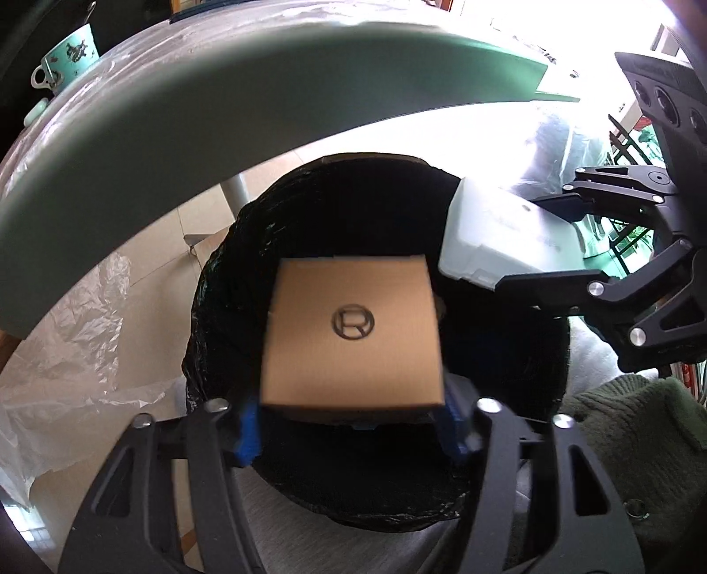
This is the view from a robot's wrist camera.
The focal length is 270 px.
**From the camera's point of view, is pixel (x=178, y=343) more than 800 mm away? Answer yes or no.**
No.

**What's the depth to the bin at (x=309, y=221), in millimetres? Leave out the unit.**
189

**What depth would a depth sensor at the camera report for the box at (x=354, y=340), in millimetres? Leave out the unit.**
81

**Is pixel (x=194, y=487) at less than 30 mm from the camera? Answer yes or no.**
No.

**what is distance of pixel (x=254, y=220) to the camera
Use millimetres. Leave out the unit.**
159

